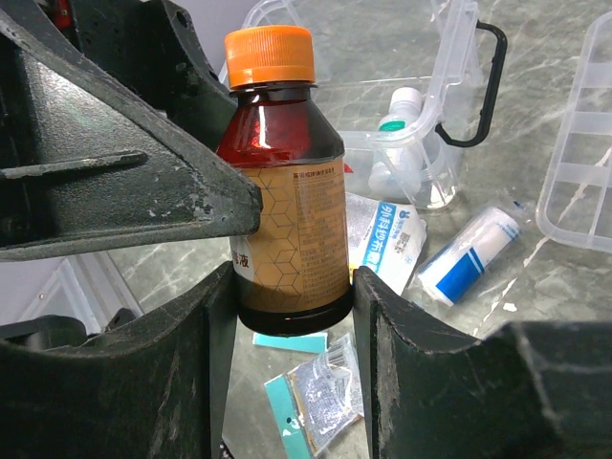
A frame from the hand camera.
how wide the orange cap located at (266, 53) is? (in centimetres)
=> 1.6 cm.
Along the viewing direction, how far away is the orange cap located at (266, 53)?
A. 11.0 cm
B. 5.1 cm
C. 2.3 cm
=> A
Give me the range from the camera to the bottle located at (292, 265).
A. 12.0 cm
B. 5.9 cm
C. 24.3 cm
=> A
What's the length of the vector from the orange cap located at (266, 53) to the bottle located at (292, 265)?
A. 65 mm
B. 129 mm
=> A
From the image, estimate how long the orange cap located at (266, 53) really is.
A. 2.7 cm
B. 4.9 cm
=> A
